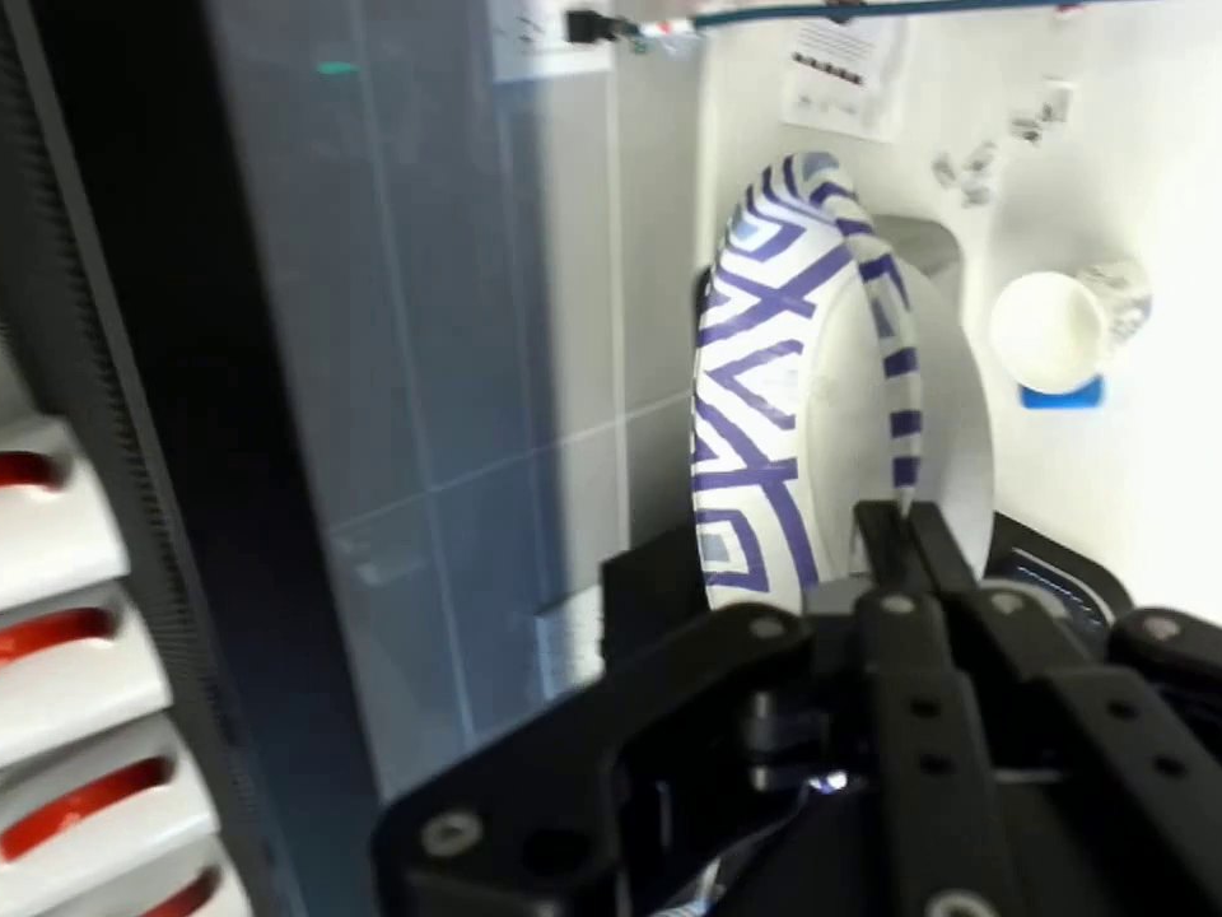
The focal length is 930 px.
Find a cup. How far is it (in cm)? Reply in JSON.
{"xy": [1064, 320], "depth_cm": 70.5}
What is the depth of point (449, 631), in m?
0.901
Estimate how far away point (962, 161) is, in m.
0.785
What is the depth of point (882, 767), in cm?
8.8
